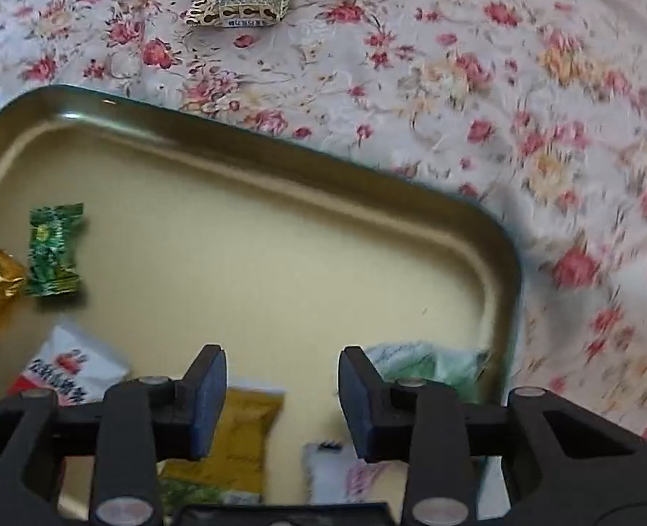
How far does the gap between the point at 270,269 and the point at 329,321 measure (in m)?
0.040

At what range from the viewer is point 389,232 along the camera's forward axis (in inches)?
11.11

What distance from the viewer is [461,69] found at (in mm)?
309

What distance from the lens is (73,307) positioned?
0.260 meters

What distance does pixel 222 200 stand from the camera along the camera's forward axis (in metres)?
0.287

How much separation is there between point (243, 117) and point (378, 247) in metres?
0.103

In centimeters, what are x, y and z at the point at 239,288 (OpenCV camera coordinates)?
(-4.2, 1.3, 26.7)

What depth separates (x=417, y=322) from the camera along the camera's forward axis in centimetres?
26.5

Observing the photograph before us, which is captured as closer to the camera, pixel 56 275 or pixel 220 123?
pixel 56 275

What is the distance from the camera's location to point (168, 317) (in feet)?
0.851

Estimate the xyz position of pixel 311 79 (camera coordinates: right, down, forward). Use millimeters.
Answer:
(-6, -109, 308)

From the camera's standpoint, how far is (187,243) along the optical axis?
277 millimetres

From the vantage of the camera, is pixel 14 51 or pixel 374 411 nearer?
pixel 374 411

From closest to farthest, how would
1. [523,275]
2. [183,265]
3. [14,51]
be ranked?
[523,275]
[183,265]
[14,51]

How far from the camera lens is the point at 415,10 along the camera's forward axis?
1.105ft

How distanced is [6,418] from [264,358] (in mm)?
182

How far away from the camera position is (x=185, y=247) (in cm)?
27.6

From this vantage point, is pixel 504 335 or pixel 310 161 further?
pixel 310 161

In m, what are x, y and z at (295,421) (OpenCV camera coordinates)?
(-0.012, 0.072, 0.239)

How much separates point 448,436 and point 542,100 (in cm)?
27.6

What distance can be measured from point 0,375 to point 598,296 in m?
0.310

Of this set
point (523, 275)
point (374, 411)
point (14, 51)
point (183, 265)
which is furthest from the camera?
point (14, 51)

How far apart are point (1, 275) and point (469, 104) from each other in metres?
0.278
